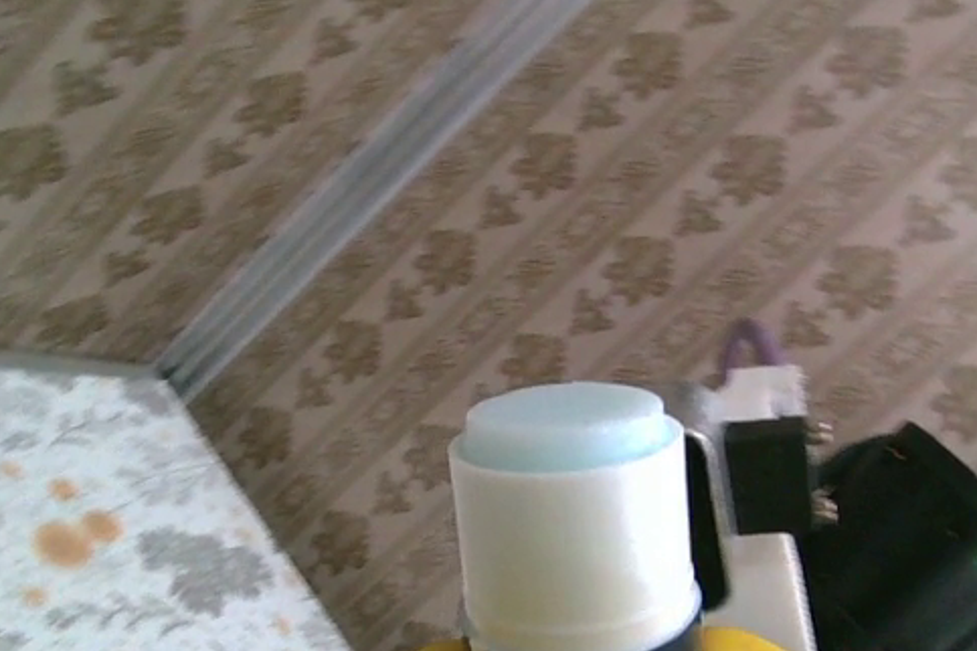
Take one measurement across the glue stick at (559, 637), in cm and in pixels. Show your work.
Real size ≈ 2.3 cm
Endpoints: (467, 645), (699, 625)
Size in pixels = √((699 - 467)² + (645 - 625)²) = 233 px
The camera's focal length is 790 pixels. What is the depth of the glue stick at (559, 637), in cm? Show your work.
Distance = focal length · real size / size in pixels = 790 · 2.3 / 233 = 7.8 cm
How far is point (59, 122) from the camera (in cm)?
54.2
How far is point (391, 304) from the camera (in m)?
0.801
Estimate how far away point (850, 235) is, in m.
0.691
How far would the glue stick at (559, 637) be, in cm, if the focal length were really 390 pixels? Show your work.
Distance = focal length · real size / size in pixels = 390 · 2.3 / 233 = 3.8 cm
